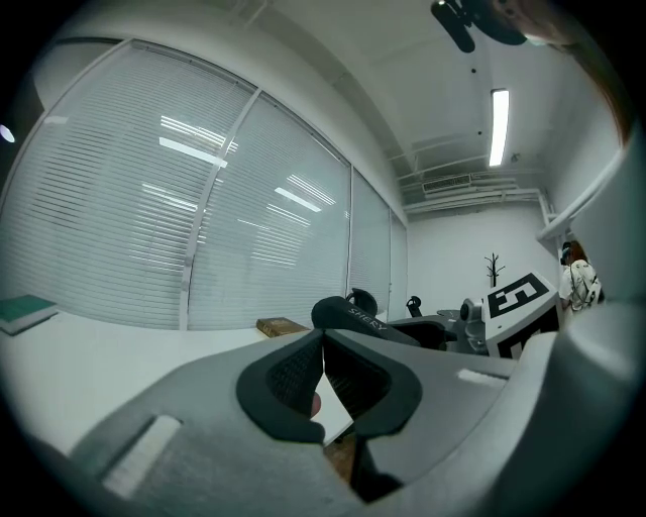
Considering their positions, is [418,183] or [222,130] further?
[418,183]

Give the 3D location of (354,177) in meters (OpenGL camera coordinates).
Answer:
(0.344, 0.896, -1.572)

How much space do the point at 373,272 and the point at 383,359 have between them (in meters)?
1.796

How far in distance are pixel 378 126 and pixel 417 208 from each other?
1943 millimetres

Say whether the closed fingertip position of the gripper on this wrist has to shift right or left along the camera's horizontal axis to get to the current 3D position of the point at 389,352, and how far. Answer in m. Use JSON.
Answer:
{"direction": "right", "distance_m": 0.027}

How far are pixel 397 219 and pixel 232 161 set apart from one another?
2.803 meters

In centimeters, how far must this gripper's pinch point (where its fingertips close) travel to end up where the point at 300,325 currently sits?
67.2

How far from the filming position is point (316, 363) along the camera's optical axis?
0.094 meters

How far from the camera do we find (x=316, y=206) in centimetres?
110.3

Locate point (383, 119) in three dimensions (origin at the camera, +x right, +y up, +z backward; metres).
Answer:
(0.984, 2.296, -1.930)

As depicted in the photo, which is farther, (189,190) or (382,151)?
(382,151)

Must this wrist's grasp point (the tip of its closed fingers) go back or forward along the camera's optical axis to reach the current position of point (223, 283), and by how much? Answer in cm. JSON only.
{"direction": "forward", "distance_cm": 51.6}

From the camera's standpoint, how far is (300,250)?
38.36 inches

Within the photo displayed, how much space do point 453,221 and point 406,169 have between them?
159.4cm

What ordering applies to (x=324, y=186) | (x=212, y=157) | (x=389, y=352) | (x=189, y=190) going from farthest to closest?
(x=324, y=186) → (x=212, y=157) → (x=189, y=190) → (x=389, y=352)

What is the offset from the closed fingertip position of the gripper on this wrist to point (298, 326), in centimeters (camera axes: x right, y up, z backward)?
(-13.1, -28.0, -57.7)

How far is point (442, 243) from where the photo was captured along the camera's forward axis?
285.8cm

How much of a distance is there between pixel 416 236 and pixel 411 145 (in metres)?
1.955

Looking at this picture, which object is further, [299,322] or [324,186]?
[324,186]

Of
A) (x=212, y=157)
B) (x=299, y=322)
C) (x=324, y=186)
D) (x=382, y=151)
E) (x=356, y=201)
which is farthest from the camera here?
(x=382, y=151)

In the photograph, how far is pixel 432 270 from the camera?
2.881 m

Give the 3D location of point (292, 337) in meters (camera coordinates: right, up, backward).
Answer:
(-0.021, -0.054, -0.093)

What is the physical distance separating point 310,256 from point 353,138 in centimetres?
173.7

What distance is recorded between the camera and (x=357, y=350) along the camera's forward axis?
75 millimetres

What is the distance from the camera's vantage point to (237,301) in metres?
0.668

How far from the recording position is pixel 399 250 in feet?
8.747

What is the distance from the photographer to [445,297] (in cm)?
260.6
